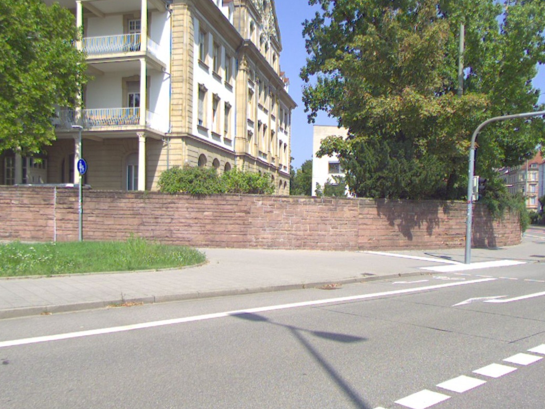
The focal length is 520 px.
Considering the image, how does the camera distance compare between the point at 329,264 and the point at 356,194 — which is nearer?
the point at 329,264

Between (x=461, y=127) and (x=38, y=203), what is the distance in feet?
60.5

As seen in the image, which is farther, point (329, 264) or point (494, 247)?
point (494, 247)

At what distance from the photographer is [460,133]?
76.6 feet

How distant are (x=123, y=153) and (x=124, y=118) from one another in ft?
8.27

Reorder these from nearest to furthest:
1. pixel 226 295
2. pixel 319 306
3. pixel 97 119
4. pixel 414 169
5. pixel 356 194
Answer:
pixel 319 306, pixel 226 295, pixel 414 169, pixel 356 194, pixel 97 119

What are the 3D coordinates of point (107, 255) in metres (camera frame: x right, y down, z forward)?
(-4.47, 1.32, 13.69)

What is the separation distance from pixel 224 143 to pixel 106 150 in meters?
10.2

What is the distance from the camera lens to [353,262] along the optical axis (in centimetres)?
1687

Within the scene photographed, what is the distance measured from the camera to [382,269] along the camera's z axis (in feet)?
49.4

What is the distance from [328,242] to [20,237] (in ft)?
40.7

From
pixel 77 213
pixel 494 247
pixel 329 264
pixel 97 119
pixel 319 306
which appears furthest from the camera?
pixel 97 119

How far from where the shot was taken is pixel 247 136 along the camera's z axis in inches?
1851

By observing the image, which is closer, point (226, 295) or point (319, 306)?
point (319, 306)

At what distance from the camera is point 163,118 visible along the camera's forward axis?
110 feet

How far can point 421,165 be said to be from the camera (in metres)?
23.4

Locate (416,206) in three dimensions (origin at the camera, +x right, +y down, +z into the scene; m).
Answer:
(6.70, 0.12, 24.77)

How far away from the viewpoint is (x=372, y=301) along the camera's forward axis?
9.86 metres

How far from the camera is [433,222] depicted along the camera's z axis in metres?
25.4

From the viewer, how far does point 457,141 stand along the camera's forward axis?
78.6ft

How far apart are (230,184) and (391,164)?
273 inches

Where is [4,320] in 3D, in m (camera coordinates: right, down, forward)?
(-4.01, 1.66, 7.44)

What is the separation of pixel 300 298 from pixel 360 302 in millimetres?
1159
